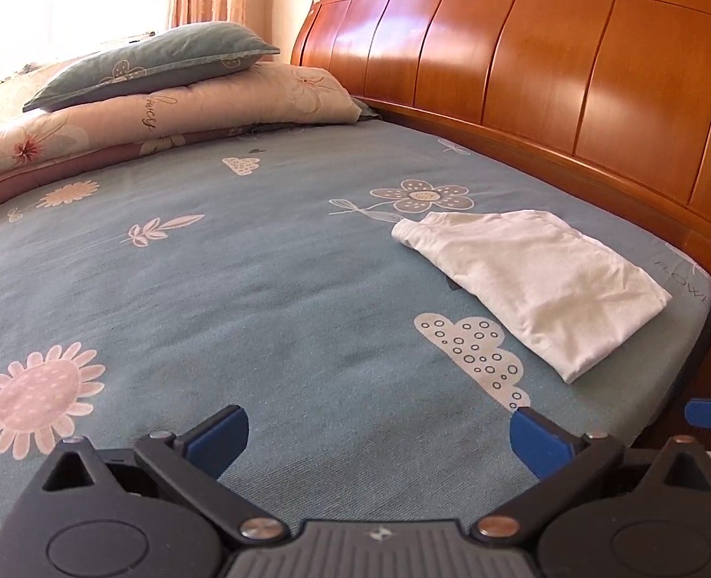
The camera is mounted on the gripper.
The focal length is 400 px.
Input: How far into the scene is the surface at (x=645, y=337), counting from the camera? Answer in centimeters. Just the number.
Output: 34.6
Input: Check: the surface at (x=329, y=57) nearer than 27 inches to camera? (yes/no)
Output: no
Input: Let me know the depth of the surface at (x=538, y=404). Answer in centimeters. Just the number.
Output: 28.6
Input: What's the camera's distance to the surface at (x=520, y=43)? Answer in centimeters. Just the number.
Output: 73.0
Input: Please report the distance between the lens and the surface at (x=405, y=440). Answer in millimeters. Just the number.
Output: 258
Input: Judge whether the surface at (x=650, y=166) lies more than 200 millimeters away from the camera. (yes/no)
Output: yes
